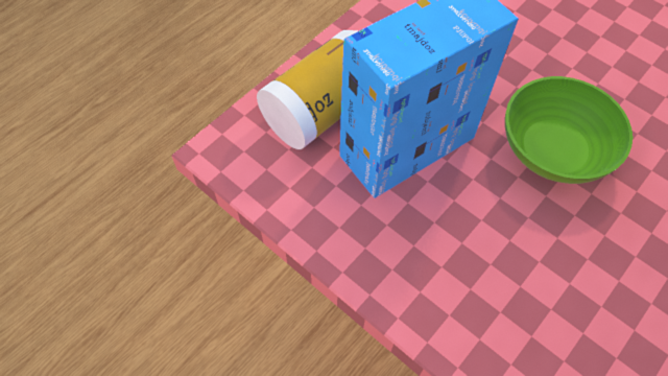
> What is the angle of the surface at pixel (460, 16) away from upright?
around 90 deg
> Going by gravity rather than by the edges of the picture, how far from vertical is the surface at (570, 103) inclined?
around 40 deg
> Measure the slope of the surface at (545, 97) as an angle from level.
around 56 deg
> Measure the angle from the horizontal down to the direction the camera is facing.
around 60 deg
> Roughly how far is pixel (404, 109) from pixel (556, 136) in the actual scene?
around 0.214 m
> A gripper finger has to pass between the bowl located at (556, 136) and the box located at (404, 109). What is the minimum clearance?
around 0.021 m
